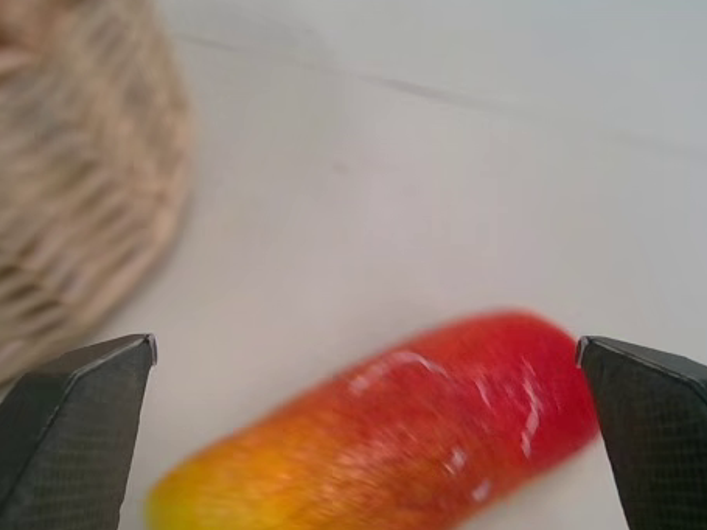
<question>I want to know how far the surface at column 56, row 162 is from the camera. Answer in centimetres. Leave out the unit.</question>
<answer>15</answer>
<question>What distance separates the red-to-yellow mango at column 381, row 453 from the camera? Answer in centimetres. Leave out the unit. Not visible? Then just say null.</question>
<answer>14</answer>
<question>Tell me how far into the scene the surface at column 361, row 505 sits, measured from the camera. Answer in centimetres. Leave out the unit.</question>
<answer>14</answer>
